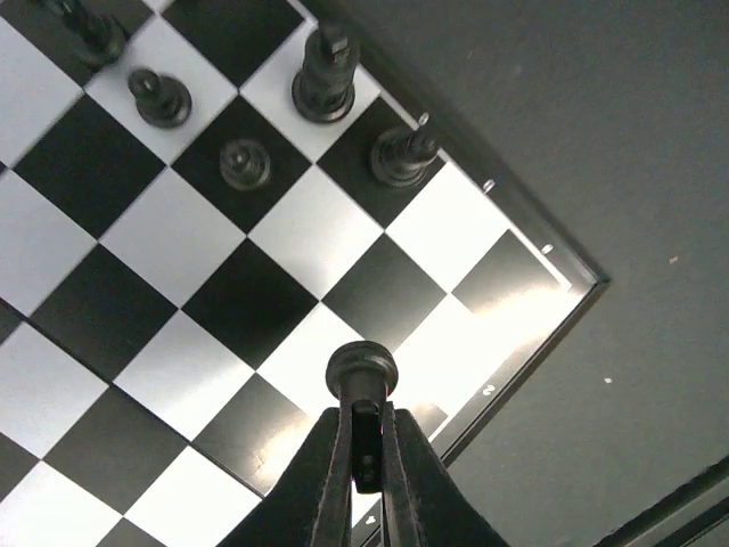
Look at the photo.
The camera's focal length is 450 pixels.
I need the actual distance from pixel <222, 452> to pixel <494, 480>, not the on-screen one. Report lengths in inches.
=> roughly 4.3 inches
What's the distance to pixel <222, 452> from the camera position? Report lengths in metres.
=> The depth is 0.149 metres.
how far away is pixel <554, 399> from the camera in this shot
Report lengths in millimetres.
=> 184 millimetres.
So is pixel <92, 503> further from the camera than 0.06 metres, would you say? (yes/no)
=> yes
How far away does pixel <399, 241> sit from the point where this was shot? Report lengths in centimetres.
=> Around 15.0 centimetres.
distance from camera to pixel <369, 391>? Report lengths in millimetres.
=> Its depth is about 97 millimetres.
